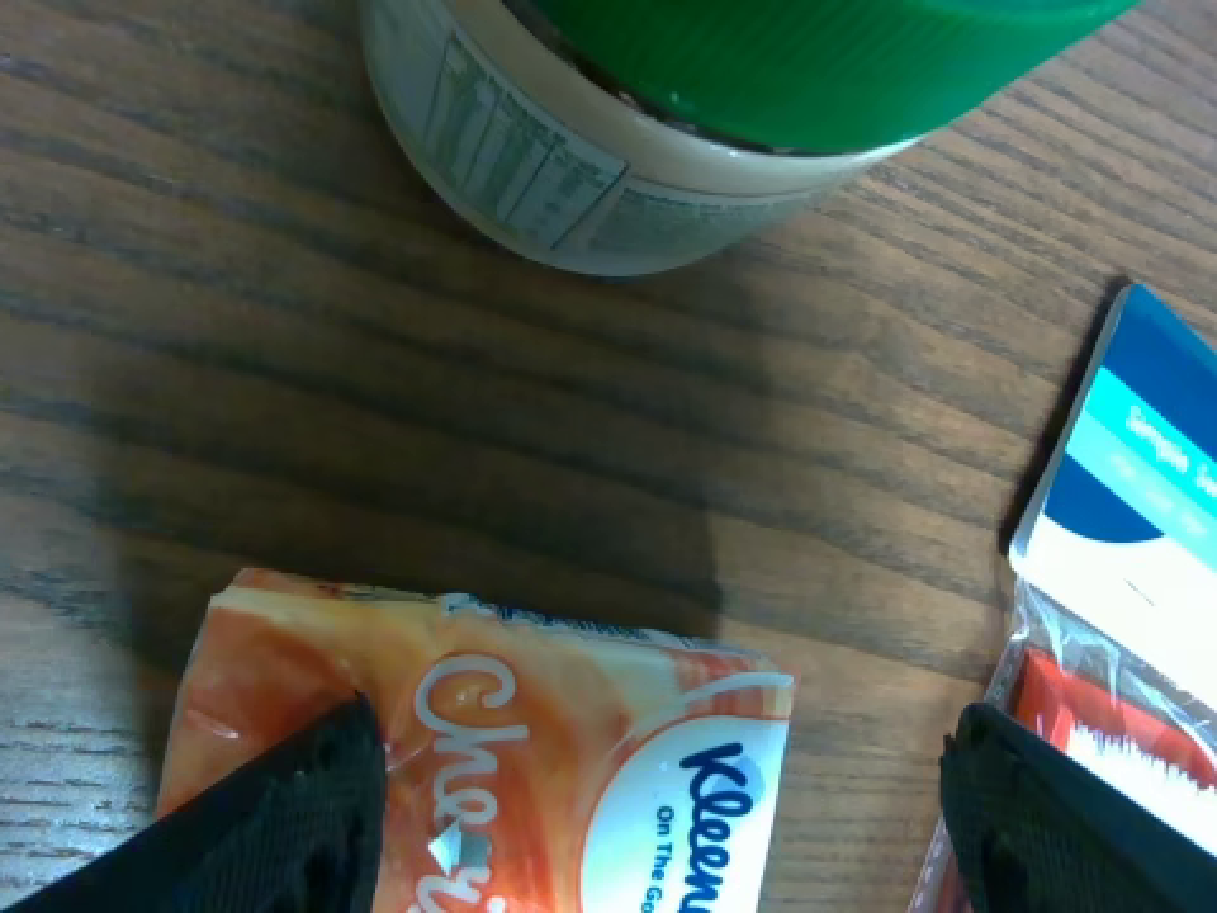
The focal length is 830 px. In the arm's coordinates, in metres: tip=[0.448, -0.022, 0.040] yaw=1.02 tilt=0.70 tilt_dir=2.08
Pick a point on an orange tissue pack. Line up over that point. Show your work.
Orange tissue pack: at (571, 762)
Where the gripper would land: (639, 740)
Offset right in the image ≈ -0.009 m
Offset up in the image ≈ -0.002 m
Image right, in the arm's axes = (cos(yaw), sin(yaw)) = (cos(1.02), sin(1.02)) = (0.523, 0.852)
Image up, in the arm's axes = (-sin(yaw), cos(yaw)) = (-0.852, 0.523)
Move = offset right × image right + offset up × image up = -0.009 × (0.523, 0.852) + (-0.002) × (-0.852, 0.523) = (-0.003, -0.009) m
Goal = tip + move = (0.448, -0.022) + (-0.003, -0.009) = (0.445, -0.031) m
Length of the move = √((-0.003)² + (-0.009)²) = 0.009 m
Already lined up (within 0.02 m)? 0.009 < 0.02, so yes
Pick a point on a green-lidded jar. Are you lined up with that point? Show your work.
Green-lidded jar: at (609, 128)
Where the gripper would land: (639, 740)
Offset right in the image ≈ -0.016 m
Offset up in the image ≈ 0.059 m
Image right, in the arm's axes = (cos(yaw), sin(yaw)) = (cos(1.02), sin(1.02)) = (0.523, 0.852)
Image up, in the arm's axes = (-sin(yaw), cos(yaw)) = (-0.852, 0.523)
Move = offset right × image right + offset up × image up = -0.016 × (0.523, 0.852) + 0.059 × (-0.852, 0.523) = (-0.059, 0.017) m
Goal = tip + move = (0.448, -0.022) + (-0.059, 0.017) = (0.389, -0.005) m
Length of the move = √((-0.059)² + 0.017²) = 0.061 m
Lined up (within 0.02 m)? 0.061 ≥ 0.02, so no
